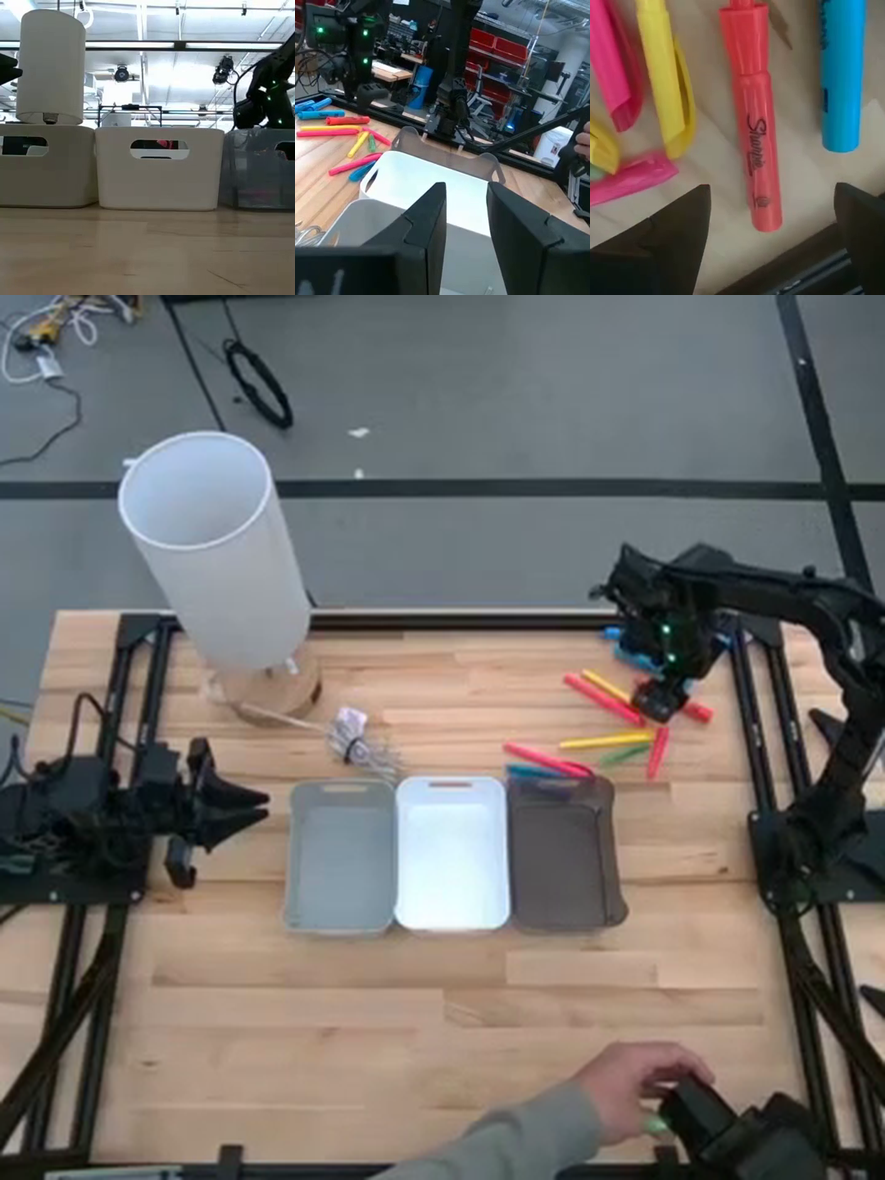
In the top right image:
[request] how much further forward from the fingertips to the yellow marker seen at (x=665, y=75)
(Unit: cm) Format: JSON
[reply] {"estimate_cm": 1.4}
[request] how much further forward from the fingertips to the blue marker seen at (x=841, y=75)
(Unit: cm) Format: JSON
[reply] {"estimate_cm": 1.9}
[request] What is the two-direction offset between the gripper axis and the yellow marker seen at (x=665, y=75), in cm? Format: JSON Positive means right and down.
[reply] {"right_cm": -4.4, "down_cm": -4.6}
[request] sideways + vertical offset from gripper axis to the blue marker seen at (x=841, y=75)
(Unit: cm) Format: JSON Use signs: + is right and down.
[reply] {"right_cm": 2.8, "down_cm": -4.6}
